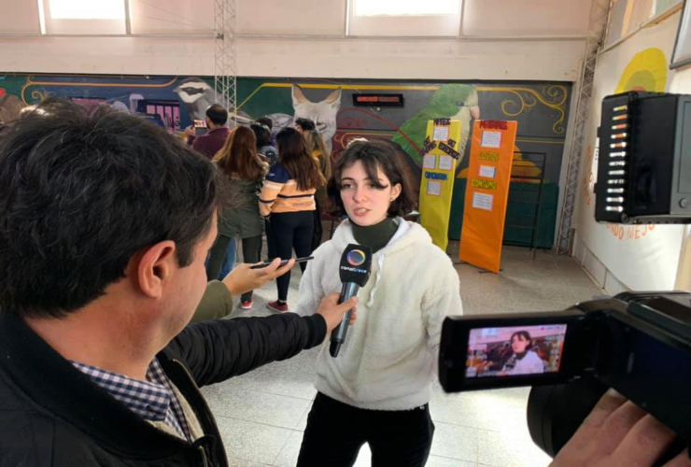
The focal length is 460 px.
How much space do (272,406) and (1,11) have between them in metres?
8.78

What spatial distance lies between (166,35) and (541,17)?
539 cm

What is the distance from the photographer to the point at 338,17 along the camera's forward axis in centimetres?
644

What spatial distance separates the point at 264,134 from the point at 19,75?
21.3 ft

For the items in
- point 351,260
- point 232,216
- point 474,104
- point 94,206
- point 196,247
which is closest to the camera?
point 94,206

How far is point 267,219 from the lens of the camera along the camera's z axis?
11.5 feet

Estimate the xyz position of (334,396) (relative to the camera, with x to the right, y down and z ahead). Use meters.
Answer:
(-0.03, 0.47, 1.31)

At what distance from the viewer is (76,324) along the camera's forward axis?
1.80 ft

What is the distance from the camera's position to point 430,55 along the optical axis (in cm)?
623

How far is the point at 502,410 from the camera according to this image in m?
2.38

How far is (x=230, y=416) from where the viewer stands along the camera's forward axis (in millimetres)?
2260

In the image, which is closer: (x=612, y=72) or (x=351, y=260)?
(x=351, y=260)

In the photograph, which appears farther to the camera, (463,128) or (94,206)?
(463,128)

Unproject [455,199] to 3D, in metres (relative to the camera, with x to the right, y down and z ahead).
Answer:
(1.61, -0.50, 6.70)

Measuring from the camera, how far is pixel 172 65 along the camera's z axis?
700cm

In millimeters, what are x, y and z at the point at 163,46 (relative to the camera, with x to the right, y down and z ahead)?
(-2804, -2891, 7031)

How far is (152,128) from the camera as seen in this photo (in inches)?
23.7

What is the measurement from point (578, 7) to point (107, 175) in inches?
263

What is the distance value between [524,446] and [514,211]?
4.78 m

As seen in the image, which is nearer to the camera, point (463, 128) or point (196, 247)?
point (196, 247)

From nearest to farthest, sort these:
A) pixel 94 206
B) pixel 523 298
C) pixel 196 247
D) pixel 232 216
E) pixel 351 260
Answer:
pixel 94 206
pixel 196 247
pixel 351 260
pixel 232 216
pixel 523 298

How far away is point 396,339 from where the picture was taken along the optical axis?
128 centimetres

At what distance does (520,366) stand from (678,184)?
406mm
